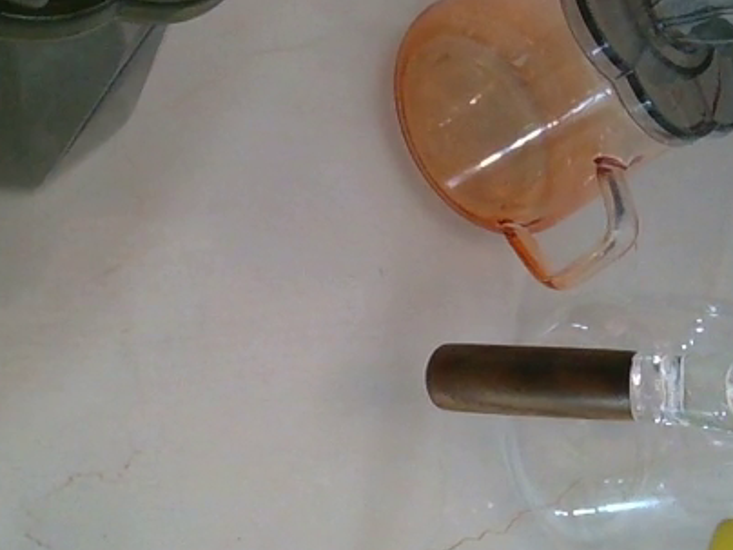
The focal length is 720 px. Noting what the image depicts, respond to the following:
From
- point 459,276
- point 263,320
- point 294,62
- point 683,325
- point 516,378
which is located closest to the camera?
point 516,378

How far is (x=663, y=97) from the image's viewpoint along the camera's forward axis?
224 millimetres

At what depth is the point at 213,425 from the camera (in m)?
0.219

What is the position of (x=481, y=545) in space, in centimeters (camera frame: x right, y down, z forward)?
(4.3, 10.1, 26.7)

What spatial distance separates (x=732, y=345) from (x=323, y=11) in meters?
0.275

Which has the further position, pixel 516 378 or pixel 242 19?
pixel 242 19

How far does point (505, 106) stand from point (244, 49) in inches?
3.72

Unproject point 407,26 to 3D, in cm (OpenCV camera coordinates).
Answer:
(1.7, -10.4, 30.1)

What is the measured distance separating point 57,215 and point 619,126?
0.577 feet

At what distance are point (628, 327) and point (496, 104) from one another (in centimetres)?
14.3

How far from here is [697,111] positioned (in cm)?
23.5

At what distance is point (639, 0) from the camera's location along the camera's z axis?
22.9 cm

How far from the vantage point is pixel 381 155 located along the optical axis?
0.279 metres

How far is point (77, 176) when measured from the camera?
212mm

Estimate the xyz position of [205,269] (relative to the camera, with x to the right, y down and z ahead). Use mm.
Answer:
(-52, -2, 229)

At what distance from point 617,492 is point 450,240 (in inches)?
5.29

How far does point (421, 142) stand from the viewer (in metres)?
0.274

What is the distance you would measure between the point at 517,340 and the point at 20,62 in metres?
0.219

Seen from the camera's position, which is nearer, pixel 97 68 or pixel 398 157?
pixel 97 68

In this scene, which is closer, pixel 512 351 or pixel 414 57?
pixel 512 351

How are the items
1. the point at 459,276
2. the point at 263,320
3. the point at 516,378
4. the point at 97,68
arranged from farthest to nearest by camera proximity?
the point at 459,276, the point at 263,320, the point at 516,378, the point at 97,68

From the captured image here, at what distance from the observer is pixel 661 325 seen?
0.355m

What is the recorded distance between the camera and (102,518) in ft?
0.641
